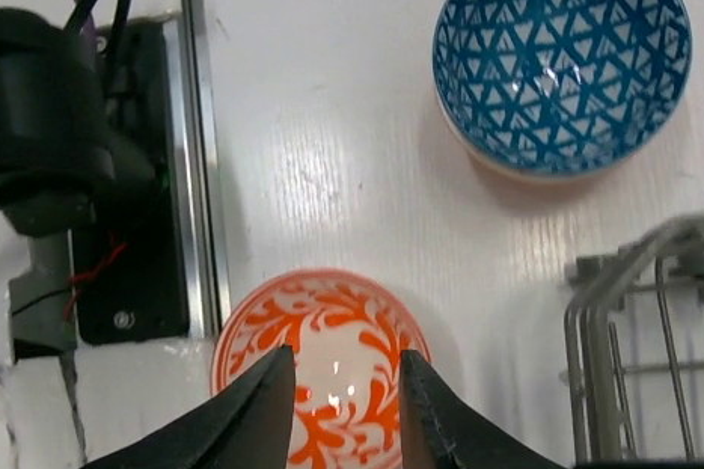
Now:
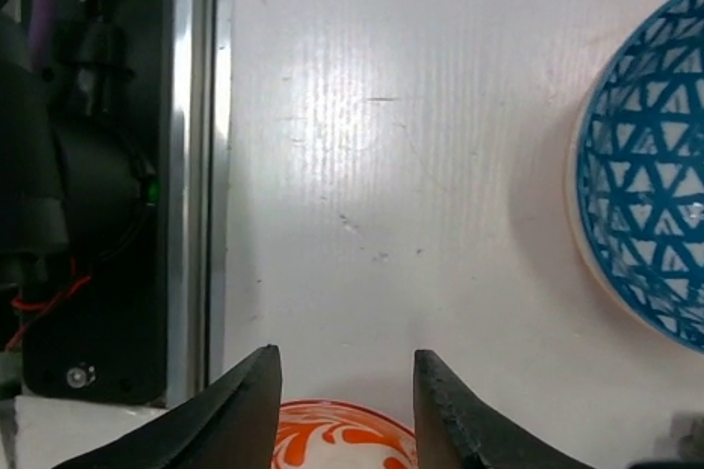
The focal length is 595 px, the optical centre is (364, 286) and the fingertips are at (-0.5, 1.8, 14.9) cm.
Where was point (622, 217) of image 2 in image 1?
[485, 119]
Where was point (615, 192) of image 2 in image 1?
[477, 104]
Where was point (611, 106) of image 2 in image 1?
[454, 43]
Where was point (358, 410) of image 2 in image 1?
[332, 281]
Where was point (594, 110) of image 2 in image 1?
[438, 41]
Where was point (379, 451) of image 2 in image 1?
[354, 329]
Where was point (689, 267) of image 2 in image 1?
[537, 144]
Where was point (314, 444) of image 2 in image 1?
[305, 333]
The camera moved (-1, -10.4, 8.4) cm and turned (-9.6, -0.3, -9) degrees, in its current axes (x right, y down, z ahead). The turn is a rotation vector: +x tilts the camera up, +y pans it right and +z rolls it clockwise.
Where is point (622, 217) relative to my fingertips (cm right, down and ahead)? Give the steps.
Match in image 1: (485, 119)
Lens distortion: small
Without the rotation = (485, 119) rotated by (9.6, 0.3, 9) degrees = (530, 28)
Shift in y = 28 − 217 = -189 px
Pixels from centre = 28 − 286 = -258 px
Depth = (focal length × move down − pixels from centre × move ahead) ÷ shift = (595 × (-10.4) − (-258) × 8.4) ÷ (-189) = (-6188 − (-2167.2)) ÷ (-189) = -4020.8 ÷ (-189) = 21.3 cm
Right of the camera = (x − centre x) × depth ÷ focal length = (622 − 364) × 21.3 ÷ 595 = 9.2 cm
Down from the camera = (y − centre y) × depth ÷ focal length = (217 − 286) × 21.3 ÷ 595 = -2.5 cm
From the fingertips = (right, down, depth) − fingertips = (9.2, -2.5, 21.3) − (-0.5, 1.8, 14.9) = (9.7, -4.3, 6.4) cm
Would closing now pinch that exact spot? no
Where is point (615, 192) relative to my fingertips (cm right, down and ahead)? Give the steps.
Match in image 1: (477, 104)
Lens distortion: small
Without the rotation = (477, 104) rotated by (9.6, 0.3, 9) degrees = (525, 10)
Shift in y = 10 − 192 = -182 px
Pixels from centre = 10 − 286 = -276 px
Depth = (focal length × move down − pixels from centre × move ahead) ÷ shift = (595 × (-10.4) − (-276) × 8.4) ÷ (-182) = (-6188 − (-2318.4)) ÷ (-182) = -3869.6 ÷ (-182) = 21.3 cm
Right of the camera = (x − centre x) × depth ÷ focal length = (615 − 364) × 21.3 ÷ 595 = 9.0 cm
Down from the camera = (y − centre y) × depth ÷ focal length = (192 − 286) × 21.3 ÷ 595 = -3.4 cm
From the fingertips = (right, down, depth) − fingertips = (9.0, -3.4, 21.3) − (-0.5, 1.8, 14.9) = (9.5, -5.2, 6.4) cm
Would closing now pinch that exact spot? no
